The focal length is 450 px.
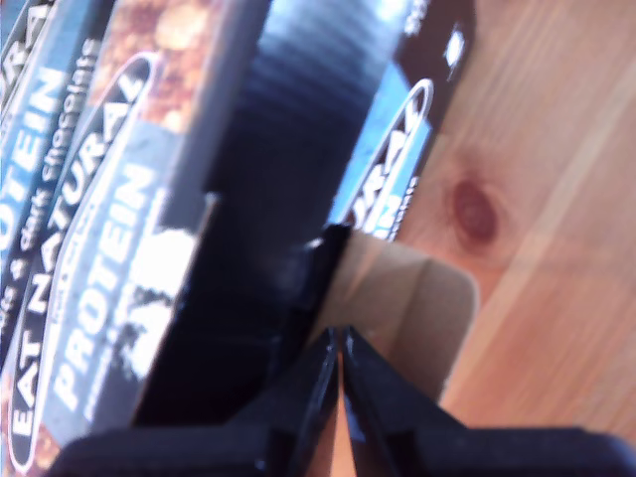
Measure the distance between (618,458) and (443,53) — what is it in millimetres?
131

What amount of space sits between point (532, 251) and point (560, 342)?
0.036 metres

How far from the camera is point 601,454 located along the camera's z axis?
5.3 cm

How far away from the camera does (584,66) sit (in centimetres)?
17.2

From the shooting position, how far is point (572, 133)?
0.569 feet

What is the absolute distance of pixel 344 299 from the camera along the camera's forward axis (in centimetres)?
13.2

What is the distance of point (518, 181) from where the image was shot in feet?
0.590

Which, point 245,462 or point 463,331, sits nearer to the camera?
point 245,462

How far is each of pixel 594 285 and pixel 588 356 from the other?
2.6cm

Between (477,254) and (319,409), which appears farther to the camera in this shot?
(477,254)

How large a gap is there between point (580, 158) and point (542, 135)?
17 mm

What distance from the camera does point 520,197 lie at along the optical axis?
179mm

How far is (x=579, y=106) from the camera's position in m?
0.173

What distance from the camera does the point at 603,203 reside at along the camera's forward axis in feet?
0.554

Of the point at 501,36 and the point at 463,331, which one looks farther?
the point at 501,36

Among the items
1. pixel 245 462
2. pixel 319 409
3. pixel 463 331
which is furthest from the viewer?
pixel 463 331

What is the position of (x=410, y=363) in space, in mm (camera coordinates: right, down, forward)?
(23, 32, 122)

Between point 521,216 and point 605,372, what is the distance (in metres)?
0.065

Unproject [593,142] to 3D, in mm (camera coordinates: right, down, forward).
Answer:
(101, -38, 171)

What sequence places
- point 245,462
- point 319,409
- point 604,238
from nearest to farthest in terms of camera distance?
point 245,462, point 319,409, point 604,238

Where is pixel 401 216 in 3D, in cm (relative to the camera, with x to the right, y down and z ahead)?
(3.2, -1.1, 18.4)

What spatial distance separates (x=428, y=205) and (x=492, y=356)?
2.63 inches

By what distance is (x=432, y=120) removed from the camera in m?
0.170
